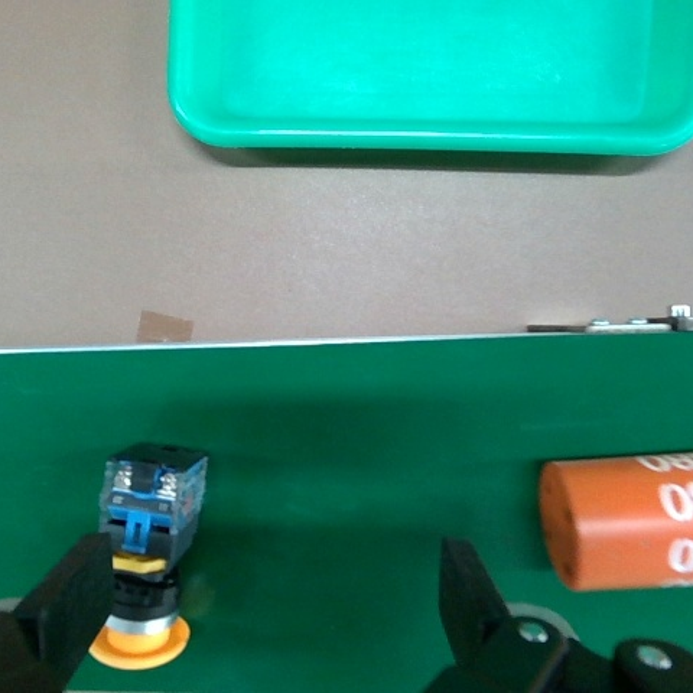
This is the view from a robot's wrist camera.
- Is the green tray at (519, 75) still farther away than 6 cm along the line the tool tip is pointing?
- yes
- Is the orange cylinder at (685, 519) found on the right side of the jaws from the camera's view?
- yes
- For the green tray at (519, 75), what's the left/right correction for the gripper? Answer in cm.
- 11 cm to the right, approximately.
- In the image, to point at the green tray at (519, 75), up or down for the end effector?
- Up from the camera's view.
- Depth of the orange cylinder at (685, 519) from the viewer? Answer in cm.
- 19 cm or so.
